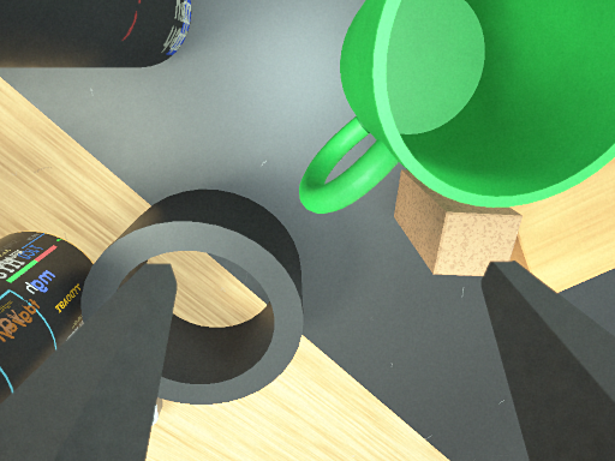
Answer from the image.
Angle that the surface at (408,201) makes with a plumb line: 0 degrees
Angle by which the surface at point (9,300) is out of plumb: 0 degrees
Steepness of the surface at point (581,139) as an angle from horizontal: 90 degrees
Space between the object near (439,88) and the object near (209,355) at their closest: 0.029 m
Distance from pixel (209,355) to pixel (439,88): 0.187 m
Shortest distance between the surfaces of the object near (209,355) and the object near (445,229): 0.058 m
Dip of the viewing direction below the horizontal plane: 67 degrees
